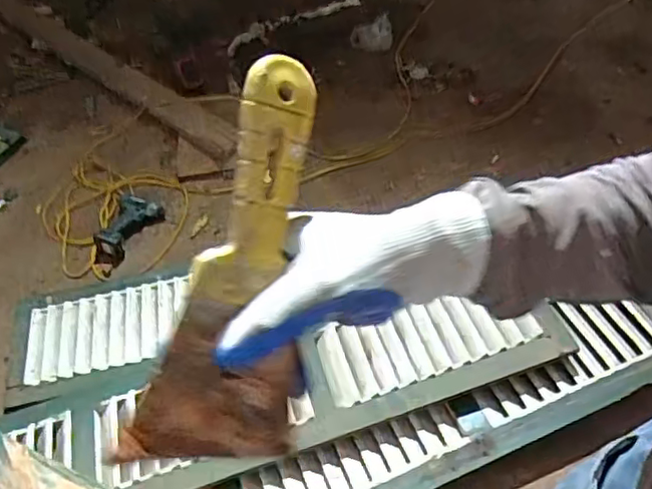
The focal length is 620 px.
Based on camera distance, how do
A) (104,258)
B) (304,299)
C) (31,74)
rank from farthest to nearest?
(31,74) > (104,258) > (304,299)

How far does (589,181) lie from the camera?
0.379m

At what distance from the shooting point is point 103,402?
4.583 feet

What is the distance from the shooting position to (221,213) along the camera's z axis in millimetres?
1794

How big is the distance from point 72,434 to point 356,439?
646mm

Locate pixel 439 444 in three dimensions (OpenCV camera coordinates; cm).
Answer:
(23.4, 41.2, 126.6)

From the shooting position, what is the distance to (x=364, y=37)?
2.353m

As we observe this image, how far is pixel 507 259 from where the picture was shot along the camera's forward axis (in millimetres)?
346

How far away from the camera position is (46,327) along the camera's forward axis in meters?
1.562

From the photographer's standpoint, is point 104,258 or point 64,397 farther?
point 104,258

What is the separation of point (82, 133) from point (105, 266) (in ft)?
1.907

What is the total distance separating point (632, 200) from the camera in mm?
368

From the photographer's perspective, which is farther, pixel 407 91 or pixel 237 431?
pixel 407 91

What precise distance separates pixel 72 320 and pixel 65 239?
27.7 centimetres

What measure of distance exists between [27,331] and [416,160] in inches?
46.06

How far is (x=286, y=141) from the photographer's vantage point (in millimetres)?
298

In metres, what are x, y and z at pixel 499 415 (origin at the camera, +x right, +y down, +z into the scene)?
(0.360, 0.356, 1.281)

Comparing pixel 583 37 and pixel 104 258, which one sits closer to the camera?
pixel 104 258

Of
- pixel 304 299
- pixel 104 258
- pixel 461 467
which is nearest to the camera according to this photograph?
pixel 304 299

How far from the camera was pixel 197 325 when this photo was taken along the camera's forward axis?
0.290 metres

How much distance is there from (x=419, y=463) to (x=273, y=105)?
1.115 meters

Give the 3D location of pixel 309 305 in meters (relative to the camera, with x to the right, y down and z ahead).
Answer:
(-0.008, 0.028, 0.289)

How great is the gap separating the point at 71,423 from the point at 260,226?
128.5cm
